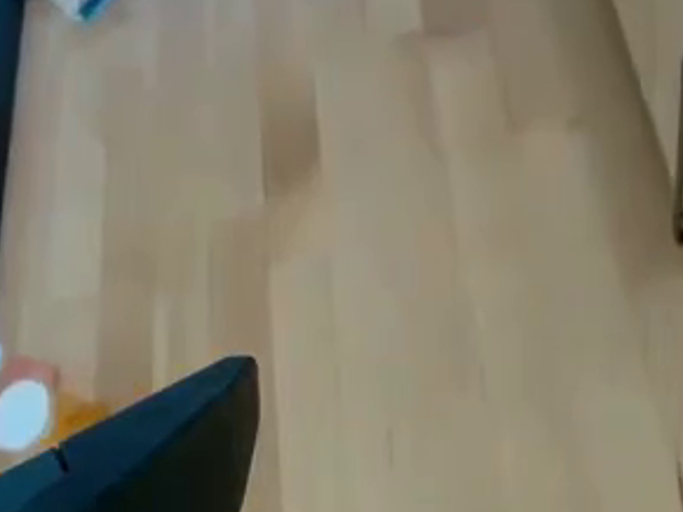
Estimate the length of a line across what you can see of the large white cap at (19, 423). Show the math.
True size: about 4.3 cm
Endpoints: (19, 381), (19, 449)
Apparent size = 449 - 381 = 68 px
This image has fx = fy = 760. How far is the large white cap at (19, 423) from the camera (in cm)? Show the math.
Distance from the camera = focal length * true size / apparent size = 760 * 4.3 / 68 = 48.1 cm
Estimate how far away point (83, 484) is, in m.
0.067
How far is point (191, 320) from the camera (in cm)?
54.7
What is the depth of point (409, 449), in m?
0.469
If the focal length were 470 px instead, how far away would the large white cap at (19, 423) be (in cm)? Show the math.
Distance from the camera = focal length * true size / apparent size = 470 * 4.3 / 68 = 29.7 cm
